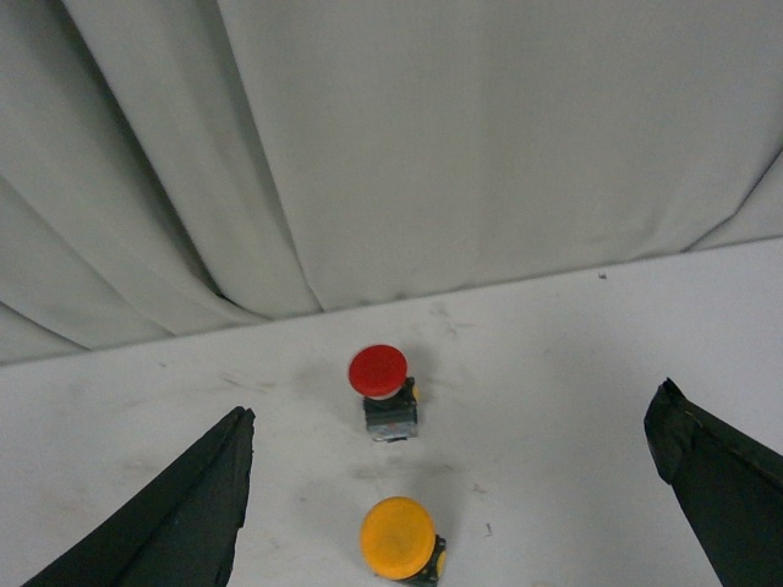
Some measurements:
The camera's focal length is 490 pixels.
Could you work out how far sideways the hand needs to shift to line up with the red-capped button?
17 millimetres left
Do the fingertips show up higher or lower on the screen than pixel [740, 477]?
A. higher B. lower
A. higher
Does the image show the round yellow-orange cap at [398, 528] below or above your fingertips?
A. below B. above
A. below
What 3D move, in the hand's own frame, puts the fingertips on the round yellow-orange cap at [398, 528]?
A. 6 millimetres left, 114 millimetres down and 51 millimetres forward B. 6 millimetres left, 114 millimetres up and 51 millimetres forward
A. 6 millimetres left, 114 millimetres down and 51 millimetres forward
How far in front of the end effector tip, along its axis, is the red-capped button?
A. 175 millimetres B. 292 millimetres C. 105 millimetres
A. 175 millimetres
